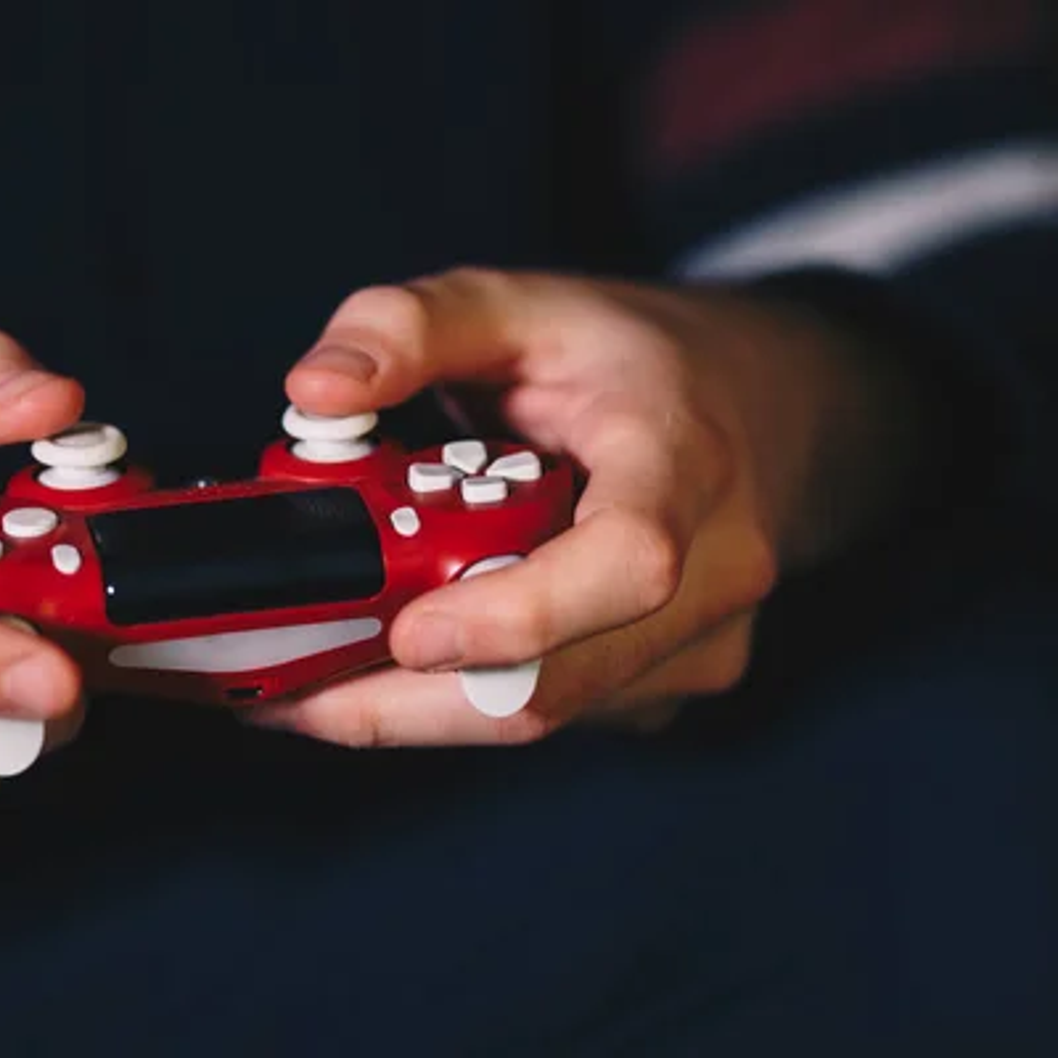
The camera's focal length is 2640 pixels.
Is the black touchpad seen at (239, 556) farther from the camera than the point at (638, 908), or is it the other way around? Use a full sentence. Between the point at (638, 908) and the black touchpad seen at (239, 556), the one that lies farther from the camera is the point at (638, 908).
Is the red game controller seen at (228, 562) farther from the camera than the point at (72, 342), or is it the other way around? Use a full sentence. Between the point at (72, 342) and the red game controller seen at (228, 562), the one that lies farther from the camera is the point at (72, 342).
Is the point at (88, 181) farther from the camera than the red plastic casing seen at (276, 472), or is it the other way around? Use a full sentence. Between the red plastic casing seen at (276, 472) and the point at (88, 181), the one that lies farther from the camera is the point at (88, 181).
